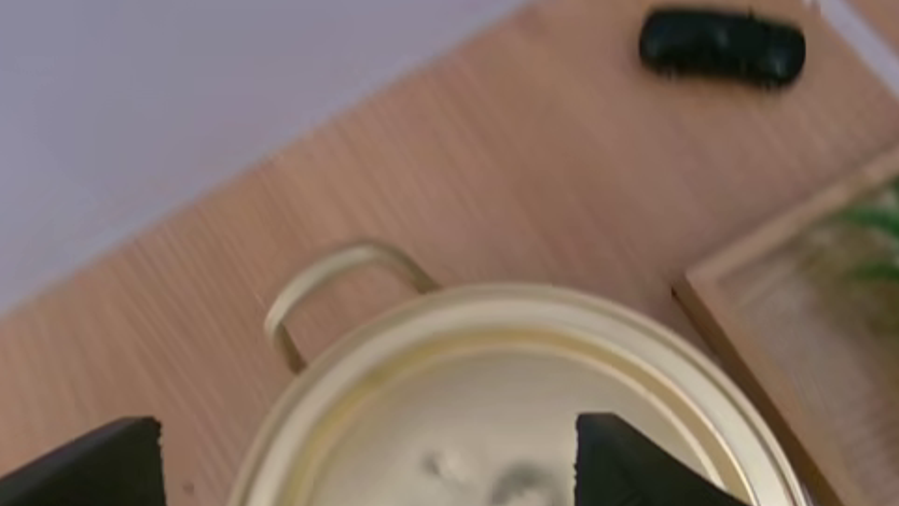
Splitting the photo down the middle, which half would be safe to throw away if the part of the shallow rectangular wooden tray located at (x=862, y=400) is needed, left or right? left
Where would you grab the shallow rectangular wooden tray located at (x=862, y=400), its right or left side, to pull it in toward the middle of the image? left
